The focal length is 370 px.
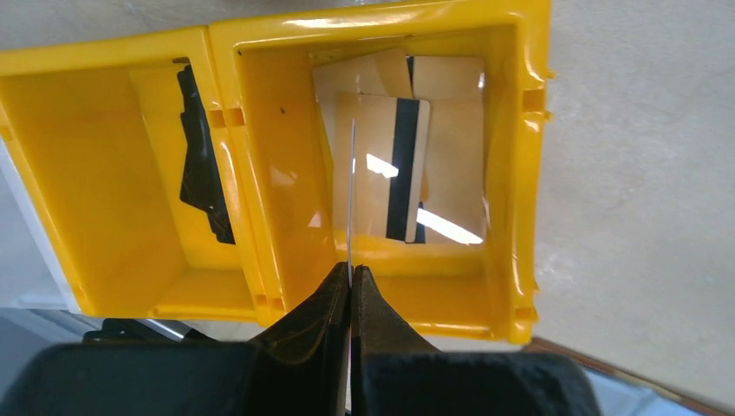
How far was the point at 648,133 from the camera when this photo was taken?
191 mm

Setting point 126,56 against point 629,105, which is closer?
point 126,56

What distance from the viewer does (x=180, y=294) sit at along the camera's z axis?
0.834 feet

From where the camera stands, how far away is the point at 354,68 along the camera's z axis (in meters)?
0.202

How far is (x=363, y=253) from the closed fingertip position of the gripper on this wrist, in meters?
0.098

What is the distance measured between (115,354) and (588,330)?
273mm

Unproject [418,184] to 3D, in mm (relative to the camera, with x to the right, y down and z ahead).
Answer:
(26, -16, 217)

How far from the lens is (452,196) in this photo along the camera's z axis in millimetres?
218

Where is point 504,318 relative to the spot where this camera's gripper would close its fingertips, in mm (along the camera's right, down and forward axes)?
(69, 25, 24)

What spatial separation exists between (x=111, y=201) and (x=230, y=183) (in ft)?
0.365

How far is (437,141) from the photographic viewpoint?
20.9 centimetres

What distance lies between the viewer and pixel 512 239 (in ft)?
0.483

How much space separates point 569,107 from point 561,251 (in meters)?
0.085

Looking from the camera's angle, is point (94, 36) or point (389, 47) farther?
point (94, 36)

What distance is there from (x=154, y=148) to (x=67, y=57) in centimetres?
10.0

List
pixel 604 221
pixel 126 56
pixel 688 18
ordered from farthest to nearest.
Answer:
1. pixel 604 221
2. pixel 688 18
3. pixel 126 56

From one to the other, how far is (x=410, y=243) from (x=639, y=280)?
139 mm

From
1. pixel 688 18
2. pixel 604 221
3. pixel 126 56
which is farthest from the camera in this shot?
pixel 604 221

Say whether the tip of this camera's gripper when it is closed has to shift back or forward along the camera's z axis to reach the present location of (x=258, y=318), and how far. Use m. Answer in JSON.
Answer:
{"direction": "forward", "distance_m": 0.038}

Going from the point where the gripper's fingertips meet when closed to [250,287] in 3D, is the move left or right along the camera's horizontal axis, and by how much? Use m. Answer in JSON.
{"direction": "left", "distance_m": 0.051}

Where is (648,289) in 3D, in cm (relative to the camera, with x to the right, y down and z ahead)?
(16.7, 4.7, 22.3)

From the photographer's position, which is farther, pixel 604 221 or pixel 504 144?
pixel 604 221

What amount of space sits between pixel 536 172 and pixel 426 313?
11.3cm

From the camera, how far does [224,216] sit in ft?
0.822

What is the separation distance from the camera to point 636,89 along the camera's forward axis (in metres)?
0.185

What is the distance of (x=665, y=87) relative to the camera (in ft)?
0.598

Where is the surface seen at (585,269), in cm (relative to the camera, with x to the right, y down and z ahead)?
(13.0, 3.5, 22.6)
